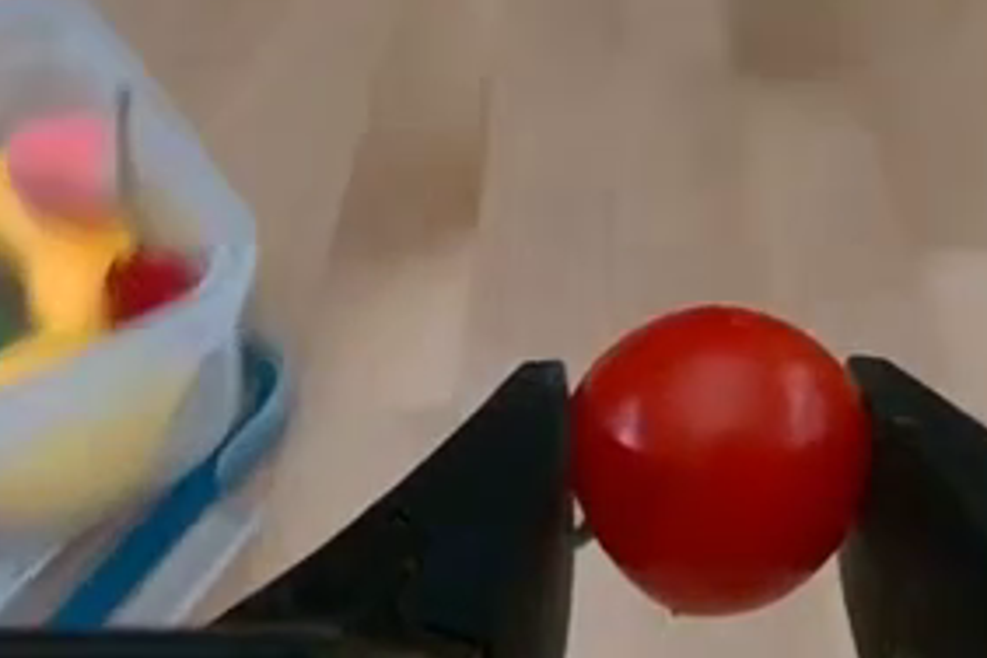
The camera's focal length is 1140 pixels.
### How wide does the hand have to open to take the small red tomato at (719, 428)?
0.023 meters

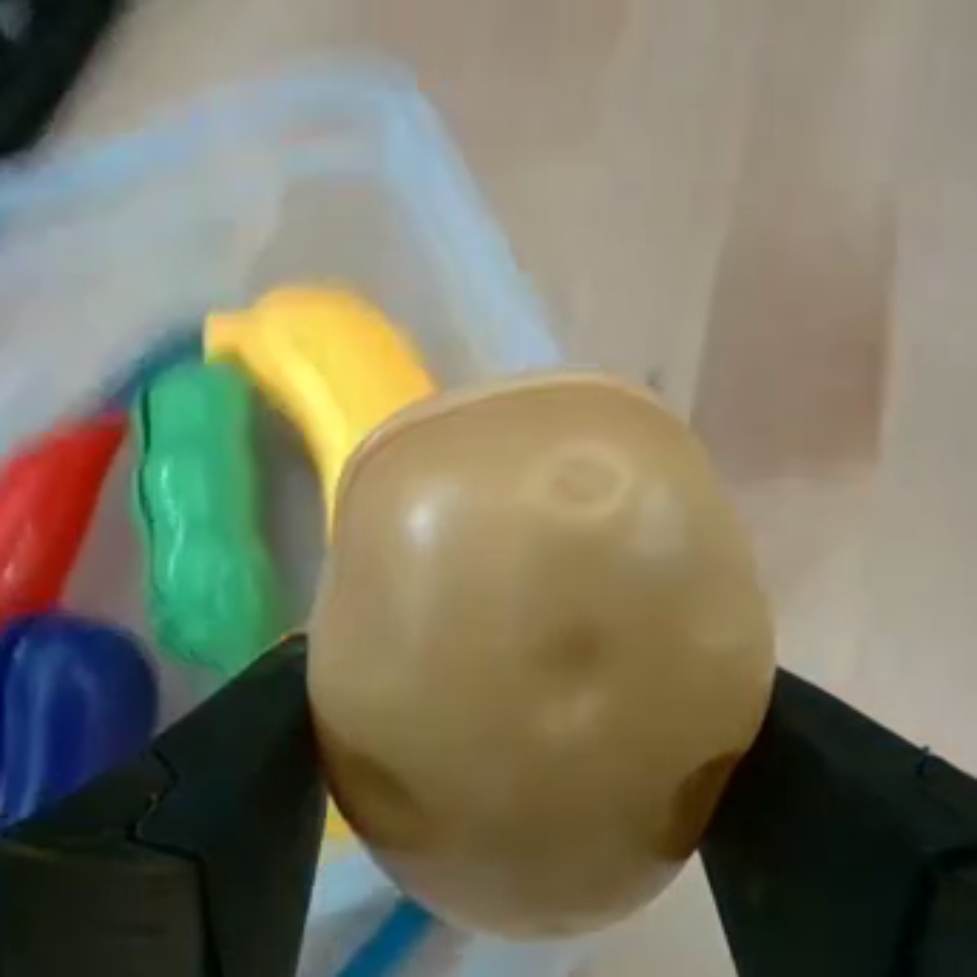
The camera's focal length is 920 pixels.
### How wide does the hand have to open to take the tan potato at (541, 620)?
0.041 meters

